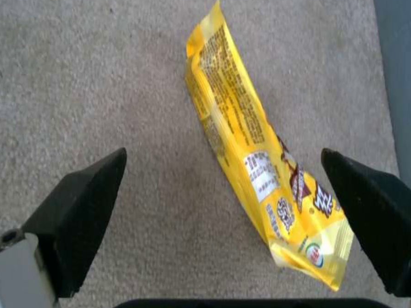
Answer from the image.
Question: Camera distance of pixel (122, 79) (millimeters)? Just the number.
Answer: 170

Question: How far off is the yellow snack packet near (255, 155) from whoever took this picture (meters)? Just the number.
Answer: 0.182

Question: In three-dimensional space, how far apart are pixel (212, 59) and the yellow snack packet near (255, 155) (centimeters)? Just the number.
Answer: 6.8

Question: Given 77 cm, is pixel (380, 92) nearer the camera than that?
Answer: Yes

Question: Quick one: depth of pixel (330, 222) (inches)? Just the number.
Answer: 7.6

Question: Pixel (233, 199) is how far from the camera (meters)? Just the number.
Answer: 0.189

